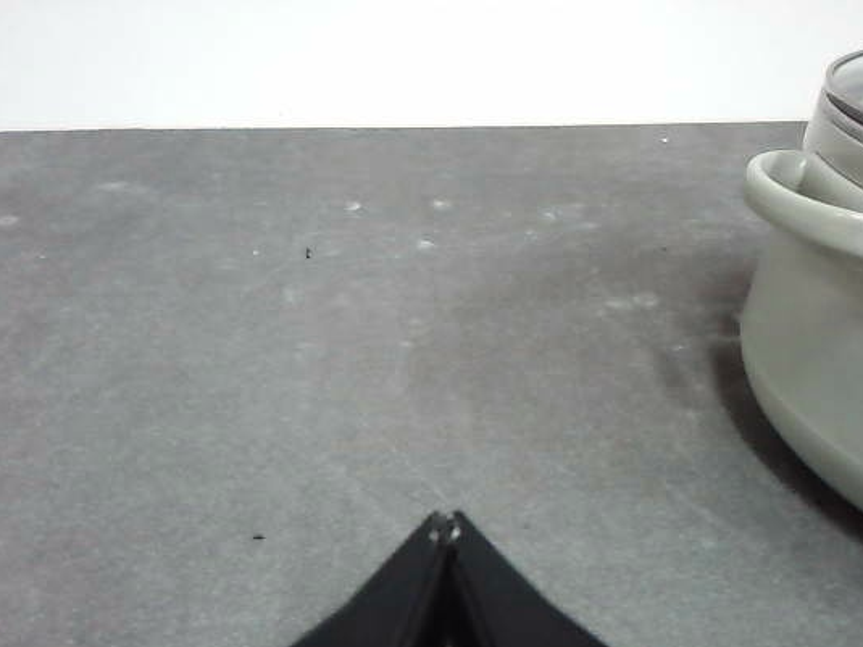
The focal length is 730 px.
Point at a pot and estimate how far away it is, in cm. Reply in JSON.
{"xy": [847, 305], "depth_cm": 24.7}
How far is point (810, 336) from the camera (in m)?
0.268
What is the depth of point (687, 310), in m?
0.419
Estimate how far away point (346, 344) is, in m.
0.382
